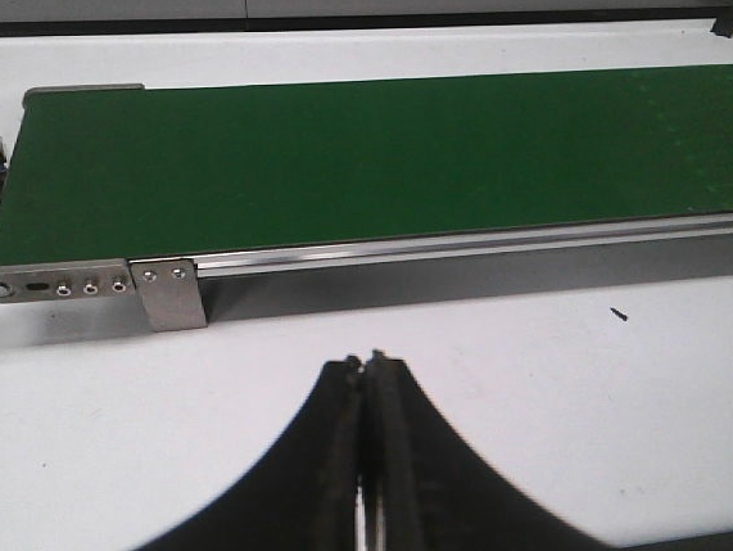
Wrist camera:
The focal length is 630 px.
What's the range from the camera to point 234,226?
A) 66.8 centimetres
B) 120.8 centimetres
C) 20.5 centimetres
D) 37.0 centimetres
D
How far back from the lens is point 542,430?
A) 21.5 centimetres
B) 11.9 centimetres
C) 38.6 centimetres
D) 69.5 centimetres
C
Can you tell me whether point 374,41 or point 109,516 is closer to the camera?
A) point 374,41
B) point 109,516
B
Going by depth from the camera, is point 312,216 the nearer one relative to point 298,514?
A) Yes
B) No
B
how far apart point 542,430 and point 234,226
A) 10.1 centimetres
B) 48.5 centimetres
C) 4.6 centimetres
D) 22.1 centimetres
D
